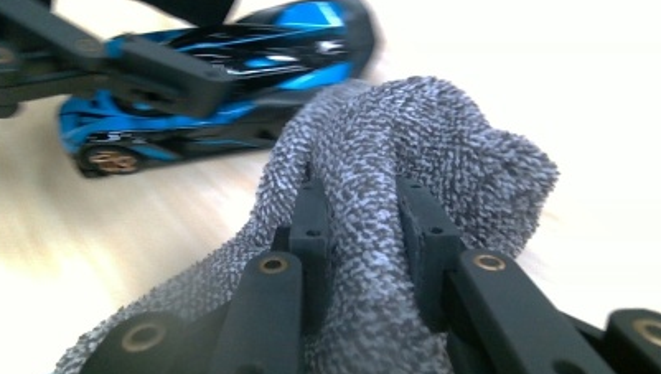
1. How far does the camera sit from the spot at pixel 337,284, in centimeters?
About 7.1 centimeters.
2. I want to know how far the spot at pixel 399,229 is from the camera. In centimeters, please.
About 7.3 centimeters.
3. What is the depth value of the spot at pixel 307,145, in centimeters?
About 9.6 centimeters.
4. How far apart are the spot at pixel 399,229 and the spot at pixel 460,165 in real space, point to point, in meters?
About 0.023 meters.
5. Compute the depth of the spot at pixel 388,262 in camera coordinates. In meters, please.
About 0.067 meters.
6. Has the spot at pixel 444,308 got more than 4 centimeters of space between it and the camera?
Yes.
